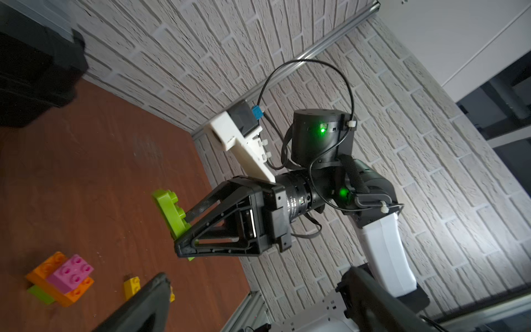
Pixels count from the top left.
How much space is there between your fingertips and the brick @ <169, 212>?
4.3 inches
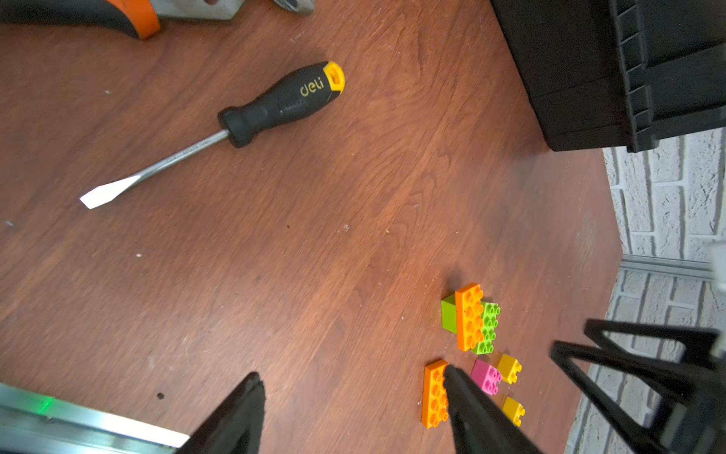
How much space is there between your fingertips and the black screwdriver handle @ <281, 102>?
5.9 inches
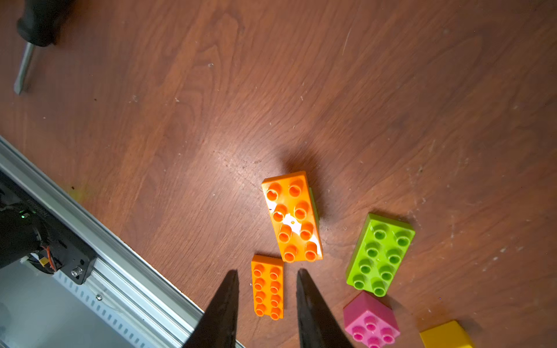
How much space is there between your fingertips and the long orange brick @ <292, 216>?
2.1 inches
